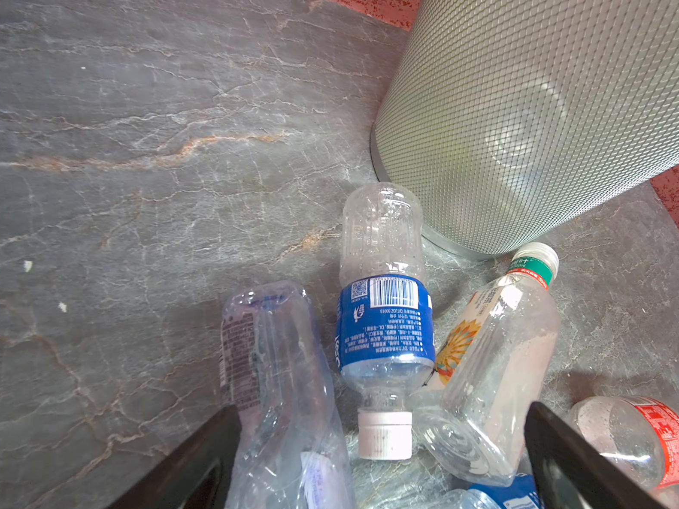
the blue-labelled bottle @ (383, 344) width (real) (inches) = 2
